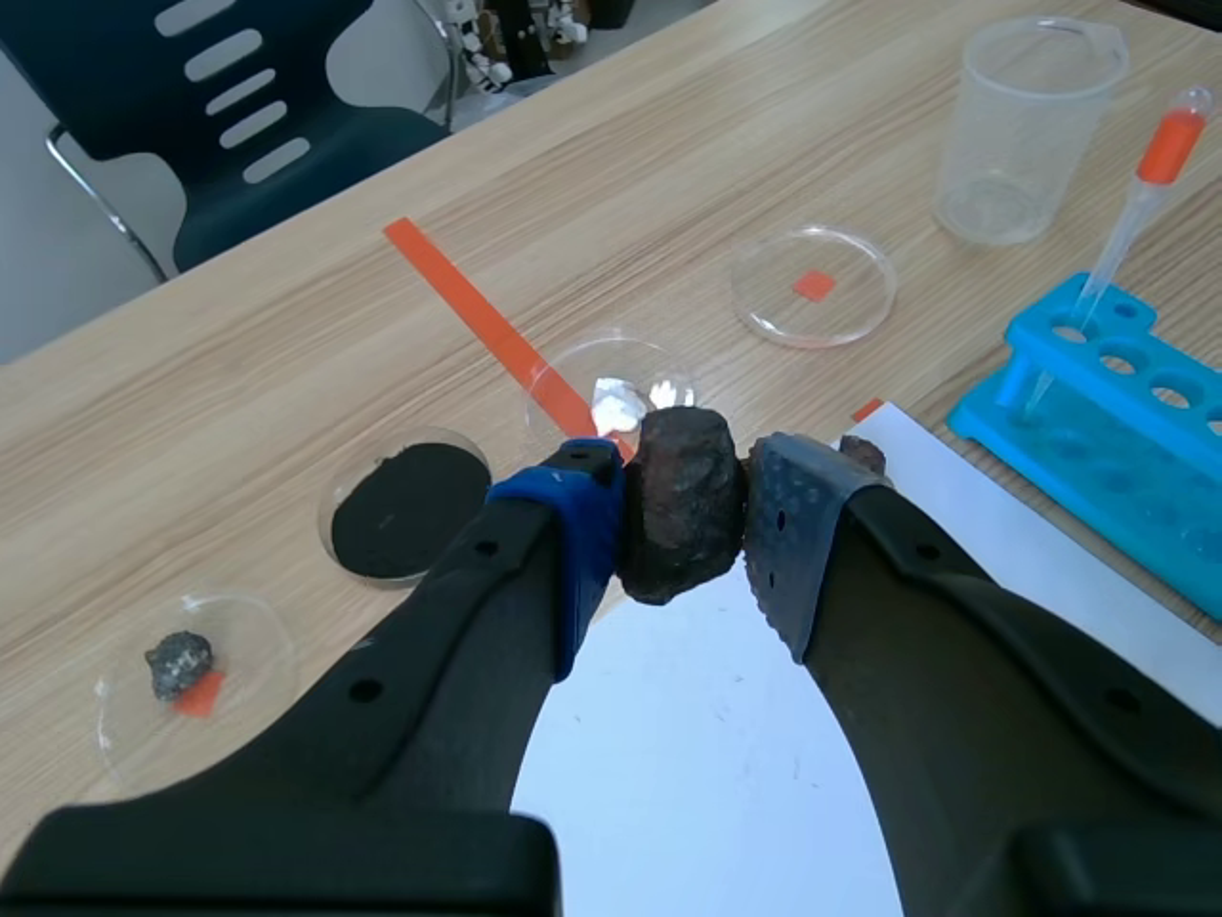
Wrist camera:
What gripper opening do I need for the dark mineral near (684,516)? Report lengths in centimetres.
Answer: around 2.0 centimetres
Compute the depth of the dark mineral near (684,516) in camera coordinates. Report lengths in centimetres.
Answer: around 12.6 centimetres
